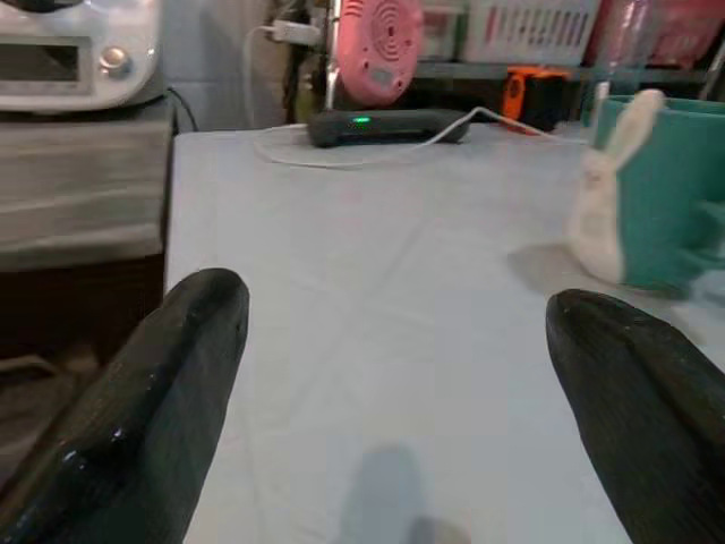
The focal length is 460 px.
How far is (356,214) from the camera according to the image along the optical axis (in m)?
0.348

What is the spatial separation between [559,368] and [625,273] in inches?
7.03

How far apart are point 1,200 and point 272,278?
242 millimetres

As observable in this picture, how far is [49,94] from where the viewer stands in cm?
56.8

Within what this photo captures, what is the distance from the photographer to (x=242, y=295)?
0.316 ft

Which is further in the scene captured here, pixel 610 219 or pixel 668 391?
pixel 610 219

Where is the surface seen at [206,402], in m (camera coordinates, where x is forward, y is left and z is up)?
(0.076, 0.026, -0.022)

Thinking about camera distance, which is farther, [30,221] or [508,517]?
[30,221]

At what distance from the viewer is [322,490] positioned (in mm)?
139

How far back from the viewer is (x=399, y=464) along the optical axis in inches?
5.87

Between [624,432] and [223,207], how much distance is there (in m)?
0.326

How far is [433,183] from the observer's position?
42.7cm

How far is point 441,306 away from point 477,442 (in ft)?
0.287

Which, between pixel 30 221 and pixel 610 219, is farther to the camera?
pixel 30 221

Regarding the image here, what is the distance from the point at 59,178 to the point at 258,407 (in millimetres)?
340

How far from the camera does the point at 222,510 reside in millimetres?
132

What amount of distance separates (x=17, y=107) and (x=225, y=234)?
45.3 cm

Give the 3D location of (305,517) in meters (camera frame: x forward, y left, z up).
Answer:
(0.131, 0.017, -0.070)

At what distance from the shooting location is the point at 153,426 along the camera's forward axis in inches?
2.27

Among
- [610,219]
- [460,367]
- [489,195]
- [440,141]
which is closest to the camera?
[460,367]

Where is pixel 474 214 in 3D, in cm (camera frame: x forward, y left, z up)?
(35.6, -8.3, 4.4)

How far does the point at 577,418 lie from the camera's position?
8.9 centimetres

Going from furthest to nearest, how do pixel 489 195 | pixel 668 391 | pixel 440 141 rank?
1. pixel 440 141
2. pixel 489 195
3. pixel 668 391
